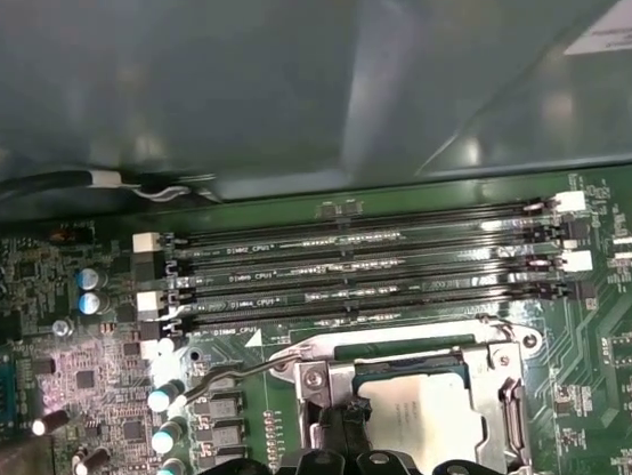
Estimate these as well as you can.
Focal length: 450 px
The cpu seen at (424,410) and the thin socket lever seen at (236,373) sit about 0.071 meters from each other.
The straight-line distance between the point at (523,423) and the point at (332,291) is 0.085 meters.
The point at (57,284) lies at a distance from the point at (519,316) of about 0.178 meters.
Seen from the camera, the point at (519,316) lies at a depth of 0.171 meters.
The estimated distance from the point at (278,451) to the point at (56,297) is 0.105 meters.
The distance from the camera to the cpu seen at (424,410) is 0.161 meters.
The estimated depth of the thin socket lever seen at (236,373) from the camera is 0.169 meters.
The point at (364,313) lies at roughly 0.170 meters from the camera.
